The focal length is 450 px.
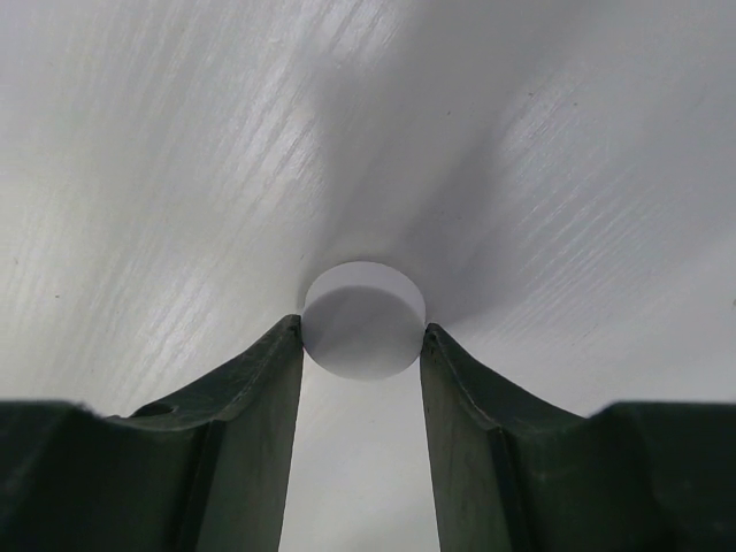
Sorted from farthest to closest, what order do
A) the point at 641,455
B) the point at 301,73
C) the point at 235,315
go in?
the point at 235,315 → the point at 301,73 → the point at 641,455

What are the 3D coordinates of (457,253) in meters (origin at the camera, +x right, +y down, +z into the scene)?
(0.026, -0.007, 0.137)

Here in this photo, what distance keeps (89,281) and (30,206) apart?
2.9cm

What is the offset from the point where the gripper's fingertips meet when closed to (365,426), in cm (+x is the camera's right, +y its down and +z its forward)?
(0.1, 4.4, 3.6)

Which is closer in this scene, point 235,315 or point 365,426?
point 235,315

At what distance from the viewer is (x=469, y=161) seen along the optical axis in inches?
4.76

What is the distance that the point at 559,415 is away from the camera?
7.5 centimetres

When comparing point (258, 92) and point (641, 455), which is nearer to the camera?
point (641, 455)

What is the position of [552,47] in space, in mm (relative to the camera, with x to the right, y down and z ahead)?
(43, -53, 104)

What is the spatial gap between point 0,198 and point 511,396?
0.159 m

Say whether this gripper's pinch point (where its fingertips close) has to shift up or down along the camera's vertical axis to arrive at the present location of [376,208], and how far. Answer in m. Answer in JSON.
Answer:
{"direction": "up", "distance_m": 0.037}

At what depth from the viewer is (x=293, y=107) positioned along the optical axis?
0.117 metres

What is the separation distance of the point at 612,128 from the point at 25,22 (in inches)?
5.84

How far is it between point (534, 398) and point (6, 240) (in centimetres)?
16.7

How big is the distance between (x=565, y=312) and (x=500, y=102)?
7.1cm

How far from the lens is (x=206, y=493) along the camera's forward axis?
63mm

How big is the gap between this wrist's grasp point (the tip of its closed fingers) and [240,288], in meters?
0.043

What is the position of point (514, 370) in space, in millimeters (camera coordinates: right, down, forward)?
(52, 34, 162)

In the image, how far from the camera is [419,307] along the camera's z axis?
13.7 centimetres

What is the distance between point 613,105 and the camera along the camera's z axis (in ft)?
0.361

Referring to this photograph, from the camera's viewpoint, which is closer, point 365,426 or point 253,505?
point 253,505

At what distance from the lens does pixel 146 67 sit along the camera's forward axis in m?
0.114

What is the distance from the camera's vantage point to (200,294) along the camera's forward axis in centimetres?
15.4

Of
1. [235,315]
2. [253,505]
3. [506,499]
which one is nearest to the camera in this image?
[506,499]

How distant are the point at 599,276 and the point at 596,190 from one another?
29 mm

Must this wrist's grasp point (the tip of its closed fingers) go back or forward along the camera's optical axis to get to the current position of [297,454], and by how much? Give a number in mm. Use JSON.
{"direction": "forward", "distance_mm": 50}

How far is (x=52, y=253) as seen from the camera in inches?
5.87
